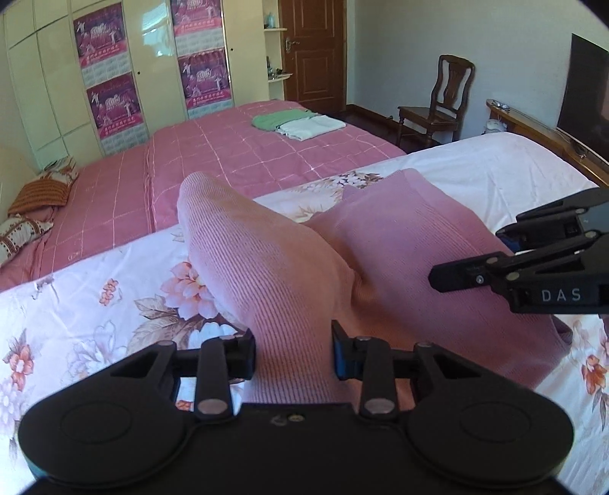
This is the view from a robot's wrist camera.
> Depth reading at the floral sheet at 95,305? Use a full sentence.
In camera coordinates, the floral sheet at 95,305 has a depth of 26 cm.
> What's the distance to the folded white garment at 308,128 from the camera position? Use a full sentence.
Relative to the camera, the folded white garment at 308,128 sits at a depth of 122 cm.
> Which would the camera see as farther away: the pink ribbed knit garment at 289,267 or the folded green garment at 282,118? Use a full sentence.
As for the pink ribbed knit garment at 289,267 and the folded green garment at 282,118, the farther away is the folded green garment.
> Farther one, the pink checked bedspread at 228,160 or the wooden chair at 438,103? Use a full sentence.
Between the pink checked bedspread at 228,160 and the wooden chair at 438,103, the more distant from the lens is the wooden chair.
> Can you tell how far the spot at pixel 357,64 is from the camera? Use a full sentence.
From the viewpoint of this photo, the spot at pixel 357,64 is 267 cm away.
